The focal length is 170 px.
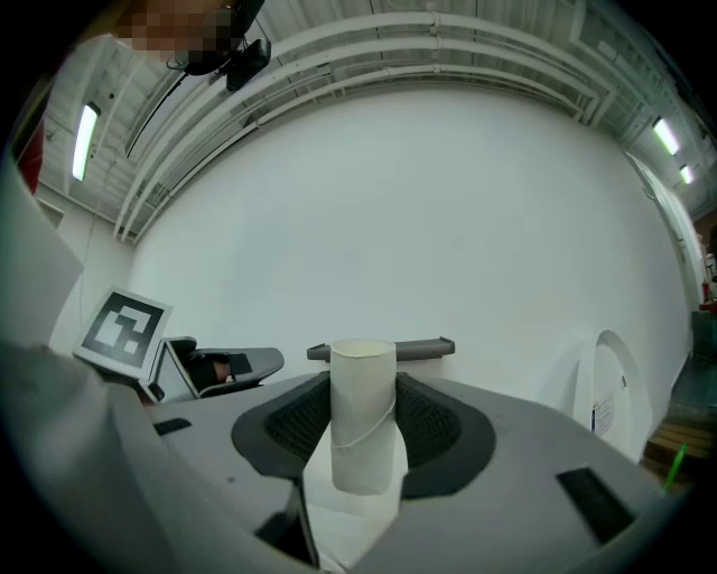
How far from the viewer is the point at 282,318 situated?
0.48 m

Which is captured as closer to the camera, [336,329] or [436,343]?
[436,343]

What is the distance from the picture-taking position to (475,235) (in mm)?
419

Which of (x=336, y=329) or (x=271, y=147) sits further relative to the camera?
(x=271, y=147)

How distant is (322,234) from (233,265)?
16.71 inches

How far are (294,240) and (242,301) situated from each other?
11.54 inches

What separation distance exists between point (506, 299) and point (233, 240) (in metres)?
1.04

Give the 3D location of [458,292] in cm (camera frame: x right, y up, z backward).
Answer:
(24.7, -0.8, -39.4)

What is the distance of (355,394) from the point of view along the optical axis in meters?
0.09

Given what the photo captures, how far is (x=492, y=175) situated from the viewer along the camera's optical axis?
45.4 centimetres

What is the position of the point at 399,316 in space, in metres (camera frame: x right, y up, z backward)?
(0.095, -0.069, -0.411)

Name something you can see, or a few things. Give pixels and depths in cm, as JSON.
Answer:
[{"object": "empty cardboard tube", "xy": [363, 392], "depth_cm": 9.2}]

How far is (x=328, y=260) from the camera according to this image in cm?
49.6

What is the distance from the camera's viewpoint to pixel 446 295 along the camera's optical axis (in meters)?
0.40

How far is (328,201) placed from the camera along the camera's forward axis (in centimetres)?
56.1

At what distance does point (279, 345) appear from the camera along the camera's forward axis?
0.46m

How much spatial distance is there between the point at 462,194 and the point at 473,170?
0.15m

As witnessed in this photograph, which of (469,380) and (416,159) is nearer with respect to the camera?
(469,380)
